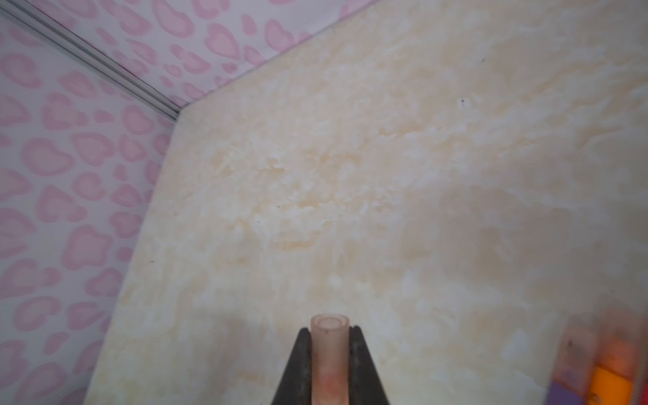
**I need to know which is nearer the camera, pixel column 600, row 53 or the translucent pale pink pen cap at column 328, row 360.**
The translucent pale pink pen cap at column 328, row 360

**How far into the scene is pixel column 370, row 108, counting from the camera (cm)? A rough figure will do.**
31 cm

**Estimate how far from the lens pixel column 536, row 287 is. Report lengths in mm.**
173 mm

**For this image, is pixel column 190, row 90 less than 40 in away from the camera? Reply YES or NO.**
YES

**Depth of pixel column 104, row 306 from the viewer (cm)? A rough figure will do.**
55 cm

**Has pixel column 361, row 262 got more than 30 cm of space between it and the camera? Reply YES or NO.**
NO

